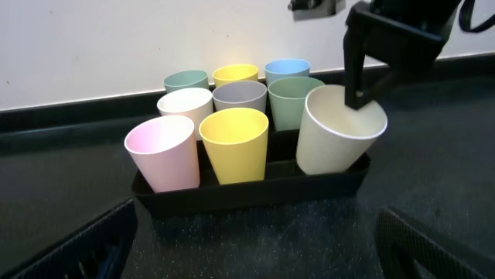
Q1. Would you say the yellow cup @ (234, 128) is narrower than 4 inches? Reply YES or NO.
A1. YES

Q2. Would moving the white cup @ (329, 138) left or right bring it to the horizontal centre of the image?
A2. left

Q3. Judging by the photo, is the pink cup @ (160, 140) more to the left or more to the right than the black tray @ (288, 186)?
A3. left

Q4. Is the pink cup @ (160, 140) narrow enough for fingers limited to a 1 inch opening? Reply YES or NO.
A4. NO

Q5. The white cup @ (329, 138) is the target. Which way does the yellow cup @ (234, 128) have to move in the image to reach it, right or left?
A5. right

Q6. Moving the green cup @ (289, 89) toward the white cup @ (329, 138): up or down, as seen in the picture?
A6. down

